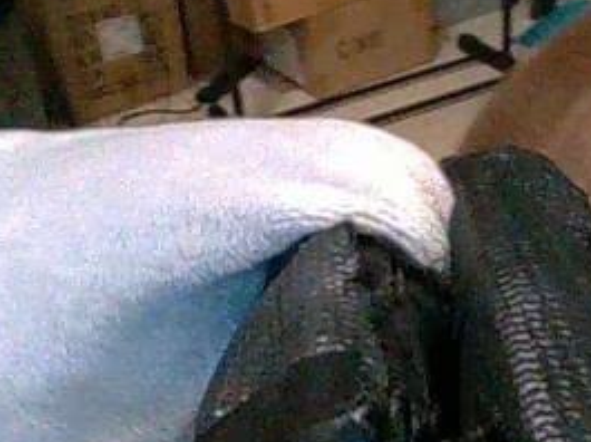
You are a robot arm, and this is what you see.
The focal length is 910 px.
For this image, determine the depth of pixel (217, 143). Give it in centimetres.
9.6

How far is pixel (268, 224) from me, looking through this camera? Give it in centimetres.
8.2

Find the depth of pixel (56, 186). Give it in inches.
4.1

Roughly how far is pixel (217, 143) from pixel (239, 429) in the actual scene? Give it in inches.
1.5

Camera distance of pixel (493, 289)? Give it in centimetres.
7.2

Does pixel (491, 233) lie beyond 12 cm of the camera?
no

